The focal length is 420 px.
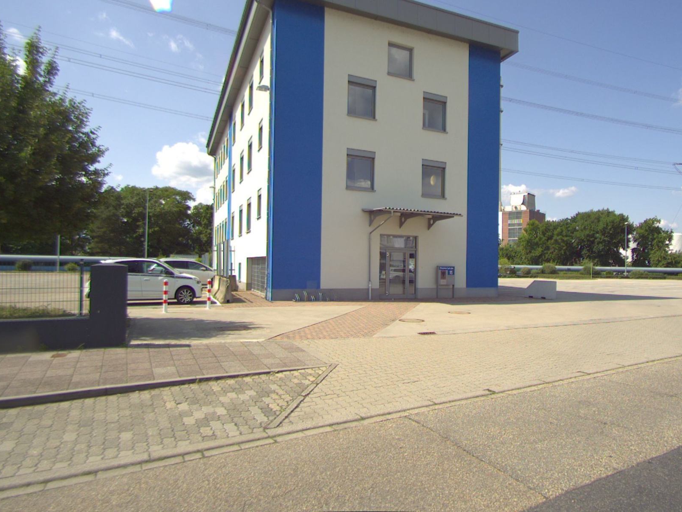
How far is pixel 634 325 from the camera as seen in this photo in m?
10.4

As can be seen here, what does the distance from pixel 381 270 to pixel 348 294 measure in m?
3.50

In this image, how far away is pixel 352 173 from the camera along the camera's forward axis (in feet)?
65.5

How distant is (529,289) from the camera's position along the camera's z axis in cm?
2009

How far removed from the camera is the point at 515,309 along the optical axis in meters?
13.2

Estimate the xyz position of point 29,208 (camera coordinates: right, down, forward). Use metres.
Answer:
(-5.91, -0.88, 8.43)

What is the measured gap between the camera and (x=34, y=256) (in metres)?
59.3

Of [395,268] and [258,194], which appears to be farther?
[395,268]

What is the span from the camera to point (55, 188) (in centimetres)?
883

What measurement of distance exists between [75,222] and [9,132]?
2.16 m

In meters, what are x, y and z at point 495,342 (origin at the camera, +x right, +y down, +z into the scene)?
(3.08, 1.65, 8.14)

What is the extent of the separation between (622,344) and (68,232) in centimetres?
1228

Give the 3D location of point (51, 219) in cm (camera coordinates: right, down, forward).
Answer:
(-567, -68, 868)

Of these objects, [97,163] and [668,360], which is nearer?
[668,360]

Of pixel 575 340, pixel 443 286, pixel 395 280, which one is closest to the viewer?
pixel 575 340

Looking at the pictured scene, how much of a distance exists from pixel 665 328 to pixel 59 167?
555 inches

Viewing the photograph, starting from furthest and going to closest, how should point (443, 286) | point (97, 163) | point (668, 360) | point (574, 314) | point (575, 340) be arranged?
point (443, 286) → point (574, 314) → point (97, 163) → point (575, 340) → point (668, 360)

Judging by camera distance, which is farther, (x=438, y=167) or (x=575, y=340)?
(x=438, y=167)

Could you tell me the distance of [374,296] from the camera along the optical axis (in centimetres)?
1748

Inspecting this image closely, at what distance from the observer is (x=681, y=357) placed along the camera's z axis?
665cm

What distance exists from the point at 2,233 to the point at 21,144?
1.68 meters

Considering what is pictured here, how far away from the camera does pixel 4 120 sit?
8.23 metres

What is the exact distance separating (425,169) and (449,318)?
39.0 ft
